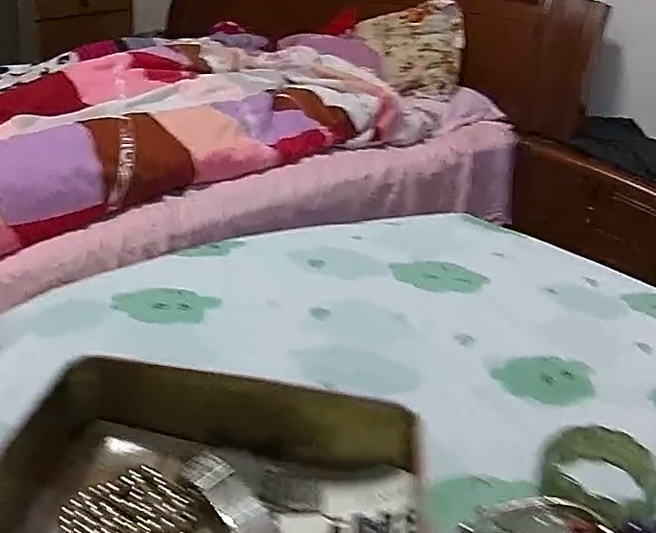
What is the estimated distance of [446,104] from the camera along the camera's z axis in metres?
1.66

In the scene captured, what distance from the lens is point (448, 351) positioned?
34.0 cm

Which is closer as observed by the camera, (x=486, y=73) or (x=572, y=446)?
(x=572, y=446)

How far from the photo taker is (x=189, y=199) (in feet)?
3.21

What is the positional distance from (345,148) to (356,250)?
91.0 centimetres

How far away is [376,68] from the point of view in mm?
1700

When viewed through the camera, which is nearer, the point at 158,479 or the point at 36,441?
the point at 36,441

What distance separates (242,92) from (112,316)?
3.452 ft

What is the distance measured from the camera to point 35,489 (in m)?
0.20

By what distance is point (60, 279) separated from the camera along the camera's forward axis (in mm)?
775

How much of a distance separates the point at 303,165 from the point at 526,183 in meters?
0.78

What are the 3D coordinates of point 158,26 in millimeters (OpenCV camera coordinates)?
(-927, -1467, 3197)

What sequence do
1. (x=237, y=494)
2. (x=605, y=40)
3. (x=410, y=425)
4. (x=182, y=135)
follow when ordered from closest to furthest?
1. (x=237, y=494)
2. (x=410, y=425)
3. (x=182, y=135)
4. (x=605, y=40)

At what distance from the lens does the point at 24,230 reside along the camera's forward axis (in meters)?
0.77

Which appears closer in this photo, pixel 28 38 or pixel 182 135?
pixel 182 135

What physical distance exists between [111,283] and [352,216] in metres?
0.86

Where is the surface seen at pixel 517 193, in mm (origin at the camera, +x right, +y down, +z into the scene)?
(548, -234, 1673)

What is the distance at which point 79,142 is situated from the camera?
88.6 centimetres

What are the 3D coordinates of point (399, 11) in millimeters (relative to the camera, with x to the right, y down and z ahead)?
(254, -899, 1909)

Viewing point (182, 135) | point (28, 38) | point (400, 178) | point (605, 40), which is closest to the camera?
point (182, 135)

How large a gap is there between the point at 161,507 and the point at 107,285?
0.20 metres

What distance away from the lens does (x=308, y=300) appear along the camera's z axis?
0.38 meters

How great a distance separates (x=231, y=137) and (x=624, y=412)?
936mm
